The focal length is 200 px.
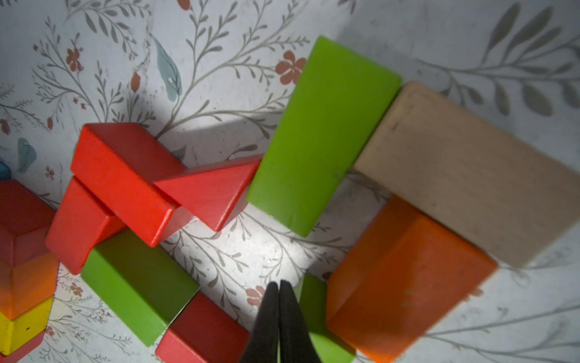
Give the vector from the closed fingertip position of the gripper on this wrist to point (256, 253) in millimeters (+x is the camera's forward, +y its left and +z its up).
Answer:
(29, 16, 8)

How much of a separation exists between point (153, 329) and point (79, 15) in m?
0.176

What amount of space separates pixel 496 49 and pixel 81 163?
0.187 m

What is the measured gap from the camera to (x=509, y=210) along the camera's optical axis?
0.061m

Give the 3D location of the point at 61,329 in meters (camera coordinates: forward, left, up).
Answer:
(0.207, 0.224, -0.145)

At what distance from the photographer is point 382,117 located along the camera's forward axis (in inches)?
2.58

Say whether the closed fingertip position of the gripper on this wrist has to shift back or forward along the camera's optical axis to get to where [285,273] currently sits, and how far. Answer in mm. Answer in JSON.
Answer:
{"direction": "forward", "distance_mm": 26}

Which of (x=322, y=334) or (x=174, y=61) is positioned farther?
(x=174, y=61)

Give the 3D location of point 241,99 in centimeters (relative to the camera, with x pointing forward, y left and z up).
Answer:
(10.4, 2.0, 3.8)

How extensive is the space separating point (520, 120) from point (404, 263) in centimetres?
6.8

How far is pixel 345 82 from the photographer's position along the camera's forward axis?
0.064 metres

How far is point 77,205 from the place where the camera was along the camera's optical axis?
0.366 feet

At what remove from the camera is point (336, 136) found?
0.225 ft

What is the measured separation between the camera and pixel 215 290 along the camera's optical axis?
0.140m

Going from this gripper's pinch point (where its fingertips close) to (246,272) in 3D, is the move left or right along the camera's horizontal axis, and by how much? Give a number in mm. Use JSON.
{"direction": "left", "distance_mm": 22}

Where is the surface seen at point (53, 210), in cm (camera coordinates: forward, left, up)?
(16.4, 18.4, -2.5)

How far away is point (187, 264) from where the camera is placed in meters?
0.141

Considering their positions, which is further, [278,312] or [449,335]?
[449,335]

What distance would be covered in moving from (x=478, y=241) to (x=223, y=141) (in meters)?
0.112

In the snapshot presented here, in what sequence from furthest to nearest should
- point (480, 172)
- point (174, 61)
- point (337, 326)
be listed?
1. point (174, 61)
2. point (337, 326)
3. point (480, 172)

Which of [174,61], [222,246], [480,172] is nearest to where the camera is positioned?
[480,172]

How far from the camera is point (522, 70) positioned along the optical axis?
74mm

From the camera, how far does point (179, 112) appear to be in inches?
4.52

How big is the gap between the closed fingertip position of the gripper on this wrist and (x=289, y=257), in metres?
0.025

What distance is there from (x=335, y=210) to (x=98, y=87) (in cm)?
15.8

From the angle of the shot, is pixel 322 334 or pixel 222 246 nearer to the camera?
pixel 322 334

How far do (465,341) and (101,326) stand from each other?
27.7 cm
